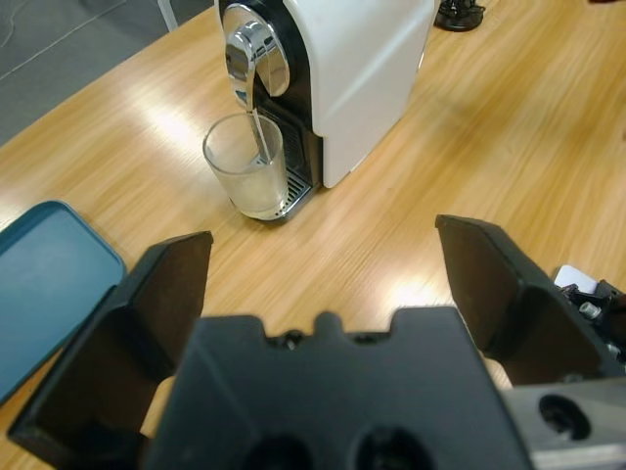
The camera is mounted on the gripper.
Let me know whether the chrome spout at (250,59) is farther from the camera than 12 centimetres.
Yep.

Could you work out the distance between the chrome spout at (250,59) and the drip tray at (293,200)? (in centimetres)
15.5 centimetres.

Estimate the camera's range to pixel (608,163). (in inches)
15.7 inches.

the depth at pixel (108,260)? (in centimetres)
33.4 centimetres.

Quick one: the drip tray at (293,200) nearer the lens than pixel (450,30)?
Yep.

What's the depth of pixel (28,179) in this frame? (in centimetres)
37.8 centimetres.

